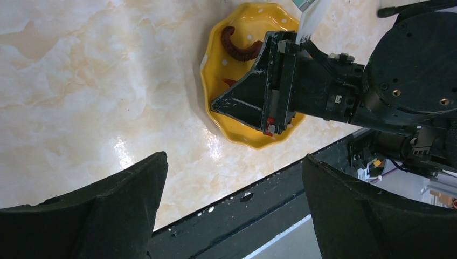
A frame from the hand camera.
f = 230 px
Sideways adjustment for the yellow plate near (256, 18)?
3.2 cm right.
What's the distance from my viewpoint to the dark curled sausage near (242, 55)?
29.8 cm.
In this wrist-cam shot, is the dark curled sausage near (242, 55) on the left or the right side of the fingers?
Right.
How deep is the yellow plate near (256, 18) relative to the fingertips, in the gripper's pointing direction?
23.6 cm.
